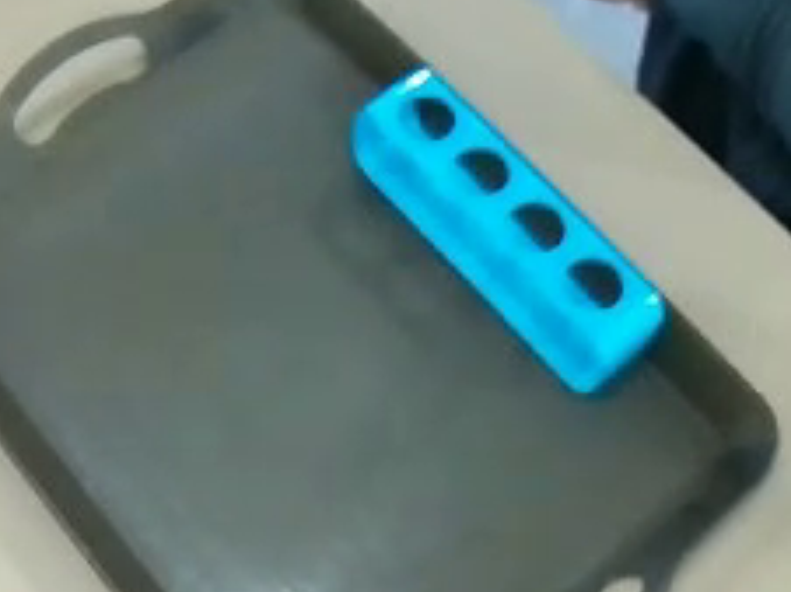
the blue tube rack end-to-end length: 174 millimetres
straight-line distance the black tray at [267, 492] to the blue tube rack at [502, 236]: 160 millimetres
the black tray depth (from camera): 589 millimetres
